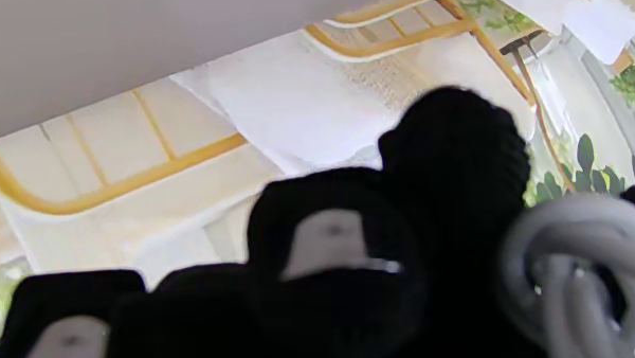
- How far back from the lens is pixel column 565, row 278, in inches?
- 3.5 inches
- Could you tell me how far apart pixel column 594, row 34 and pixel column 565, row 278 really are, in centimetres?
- 72.9 centimetres
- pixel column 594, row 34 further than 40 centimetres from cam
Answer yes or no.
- yes
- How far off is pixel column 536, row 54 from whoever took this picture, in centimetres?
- 65.3 centimetres
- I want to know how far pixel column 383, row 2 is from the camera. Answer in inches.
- 22.0 inches
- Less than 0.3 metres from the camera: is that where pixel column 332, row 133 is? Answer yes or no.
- no
